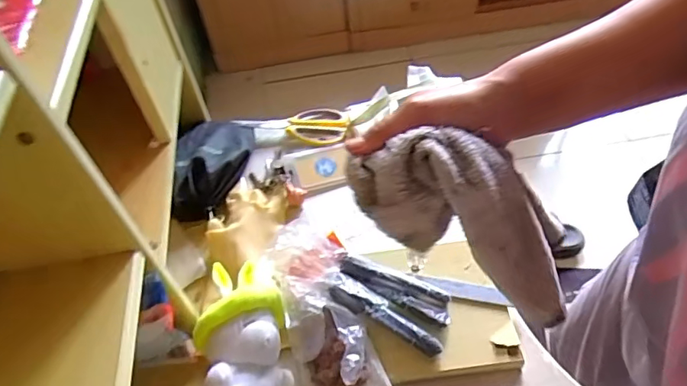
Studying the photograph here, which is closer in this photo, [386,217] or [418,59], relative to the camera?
[386,217]

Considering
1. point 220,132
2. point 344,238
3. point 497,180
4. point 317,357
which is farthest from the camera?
point 220,132

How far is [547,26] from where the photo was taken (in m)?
2.219

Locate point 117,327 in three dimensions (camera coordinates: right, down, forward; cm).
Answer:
(-19.6, 11.7, 44.6)

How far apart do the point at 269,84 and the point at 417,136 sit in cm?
208.4

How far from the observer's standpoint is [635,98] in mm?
388

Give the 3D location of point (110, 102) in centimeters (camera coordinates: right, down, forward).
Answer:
(-26.0, -10.1, 57.3)

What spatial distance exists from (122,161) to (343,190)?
31.2 centimetres

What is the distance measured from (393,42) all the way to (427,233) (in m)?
1.949

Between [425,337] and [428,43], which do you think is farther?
[428,43]

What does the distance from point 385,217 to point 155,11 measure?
0.524 meters

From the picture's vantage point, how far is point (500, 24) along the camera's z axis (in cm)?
217.7

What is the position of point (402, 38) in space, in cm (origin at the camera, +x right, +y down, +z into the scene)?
(25.2, -65.8, 218.5)

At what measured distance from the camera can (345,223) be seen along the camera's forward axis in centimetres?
73.6

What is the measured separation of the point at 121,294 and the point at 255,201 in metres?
0.323

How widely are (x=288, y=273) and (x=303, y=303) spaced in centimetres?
4.1

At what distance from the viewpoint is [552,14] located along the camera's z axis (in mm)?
2206

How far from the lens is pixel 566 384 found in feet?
1.920

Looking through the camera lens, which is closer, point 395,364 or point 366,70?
point 395,364

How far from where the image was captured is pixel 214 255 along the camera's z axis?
27.72 inches

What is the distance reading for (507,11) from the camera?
2166 mm

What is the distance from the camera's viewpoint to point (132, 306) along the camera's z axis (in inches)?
18.04

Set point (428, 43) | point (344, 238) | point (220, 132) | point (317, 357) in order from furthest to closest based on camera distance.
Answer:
point (428, 43) > point (220, 132) > point (344, 238) > point (317, 357)
